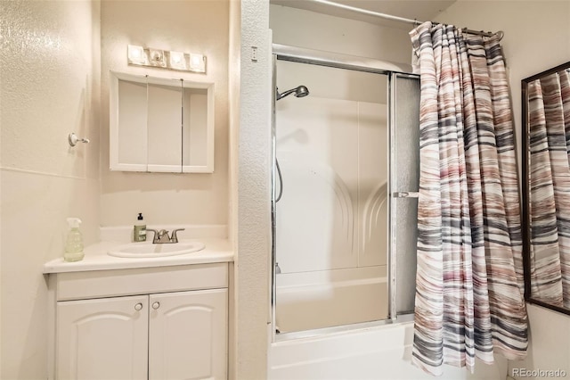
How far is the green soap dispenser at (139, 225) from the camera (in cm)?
179.2
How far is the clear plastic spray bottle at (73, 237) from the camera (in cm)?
134.5
